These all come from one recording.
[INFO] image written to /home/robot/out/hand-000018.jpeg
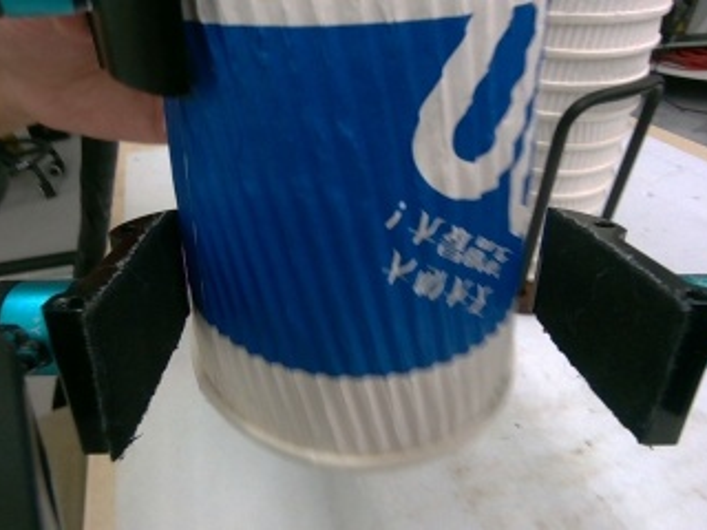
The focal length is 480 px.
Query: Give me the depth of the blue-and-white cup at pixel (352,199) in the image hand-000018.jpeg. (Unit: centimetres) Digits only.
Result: 8.0
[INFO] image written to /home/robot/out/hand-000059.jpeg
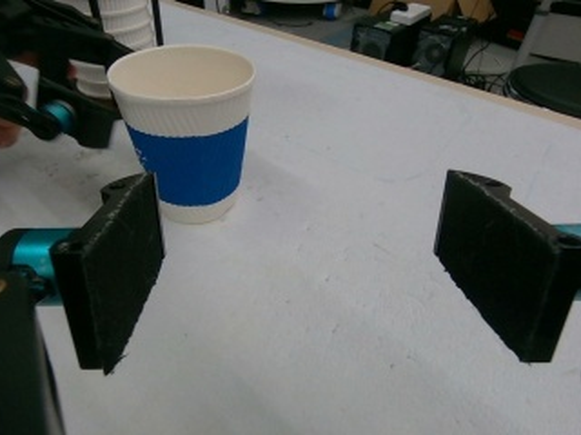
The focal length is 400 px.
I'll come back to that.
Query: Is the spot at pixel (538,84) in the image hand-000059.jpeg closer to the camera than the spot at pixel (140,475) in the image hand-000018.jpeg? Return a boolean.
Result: false
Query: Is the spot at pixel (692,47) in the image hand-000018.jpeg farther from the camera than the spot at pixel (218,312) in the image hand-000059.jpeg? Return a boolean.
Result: true
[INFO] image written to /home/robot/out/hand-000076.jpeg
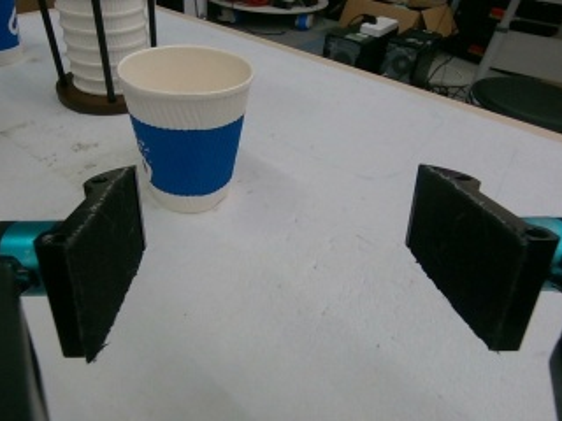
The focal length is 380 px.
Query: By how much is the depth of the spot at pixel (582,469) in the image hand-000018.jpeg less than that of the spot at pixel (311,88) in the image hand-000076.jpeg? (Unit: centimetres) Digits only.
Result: 22.6
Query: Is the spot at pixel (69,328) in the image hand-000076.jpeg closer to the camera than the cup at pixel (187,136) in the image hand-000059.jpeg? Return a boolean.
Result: true
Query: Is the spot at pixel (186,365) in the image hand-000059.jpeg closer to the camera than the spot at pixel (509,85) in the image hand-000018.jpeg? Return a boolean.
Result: false
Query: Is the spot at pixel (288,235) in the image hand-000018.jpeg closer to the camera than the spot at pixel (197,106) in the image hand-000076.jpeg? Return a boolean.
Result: true
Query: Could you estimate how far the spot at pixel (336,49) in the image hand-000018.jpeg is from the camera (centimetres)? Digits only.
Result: 7.0
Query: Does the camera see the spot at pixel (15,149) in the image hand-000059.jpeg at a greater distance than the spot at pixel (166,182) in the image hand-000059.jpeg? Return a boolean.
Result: true
